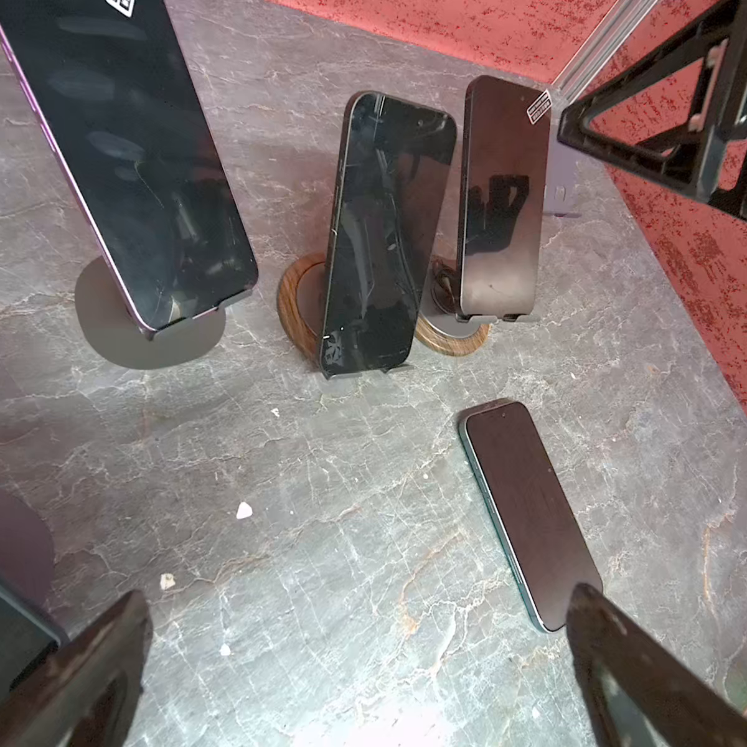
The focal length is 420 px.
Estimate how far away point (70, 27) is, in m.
0.170
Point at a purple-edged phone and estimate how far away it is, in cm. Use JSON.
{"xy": [96, 58], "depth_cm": 17.7}
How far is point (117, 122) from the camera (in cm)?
18.4
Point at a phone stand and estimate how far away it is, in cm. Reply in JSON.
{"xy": [116, 338], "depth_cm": 24.8}
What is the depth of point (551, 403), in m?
0.377
